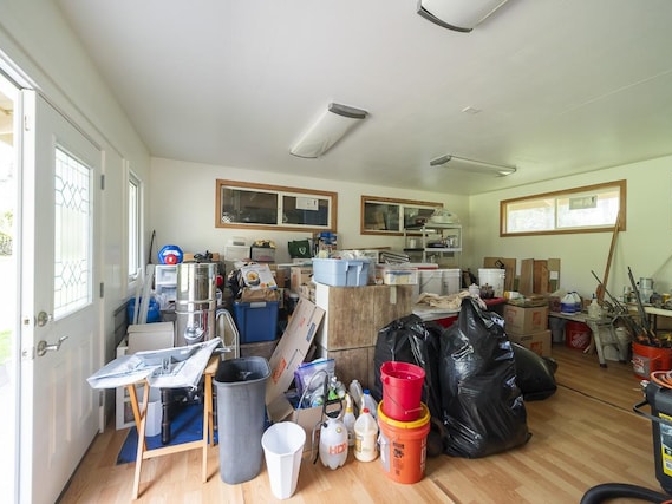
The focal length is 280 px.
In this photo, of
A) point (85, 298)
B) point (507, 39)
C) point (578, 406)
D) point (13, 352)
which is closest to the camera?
point (13, 352)

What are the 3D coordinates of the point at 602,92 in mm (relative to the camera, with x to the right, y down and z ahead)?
(1929, -1150, 1983)

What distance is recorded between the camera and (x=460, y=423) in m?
1.78

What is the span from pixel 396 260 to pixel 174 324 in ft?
9.68

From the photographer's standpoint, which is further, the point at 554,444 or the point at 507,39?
the point at 554,444

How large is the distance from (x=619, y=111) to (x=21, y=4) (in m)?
3.74

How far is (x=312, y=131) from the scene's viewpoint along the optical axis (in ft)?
8.83

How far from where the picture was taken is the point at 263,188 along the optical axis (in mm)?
4312

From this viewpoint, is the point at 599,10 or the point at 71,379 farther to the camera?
the point at 71,379

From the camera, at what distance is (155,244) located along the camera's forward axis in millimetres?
3726

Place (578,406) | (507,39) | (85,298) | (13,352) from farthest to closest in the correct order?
(578,406) → (85,298) → (507,39) → (13,352)

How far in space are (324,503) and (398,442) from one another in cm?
48

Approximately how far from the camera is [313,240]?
4518 mm

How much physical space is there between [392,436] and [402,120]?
243 centimetres

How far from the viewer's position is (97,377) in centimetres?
145

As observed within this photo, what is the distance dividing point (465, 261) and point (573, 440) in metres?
4.27

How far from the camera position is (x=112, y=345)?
228 centimetres

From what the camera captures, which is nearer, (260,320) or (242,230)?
(260,320)

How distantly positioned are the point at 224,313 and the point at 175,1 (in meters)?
2.12

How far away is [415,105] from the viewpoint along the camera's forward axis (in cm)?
226

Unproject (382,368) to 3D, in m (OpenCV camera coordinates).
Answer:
(0.30, 0.75, 1.82)

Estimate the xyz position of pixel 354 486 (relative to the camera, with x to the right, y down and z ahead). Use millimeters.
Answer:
(108, 1300, 1568)

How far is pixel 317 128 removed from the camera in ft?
8.55
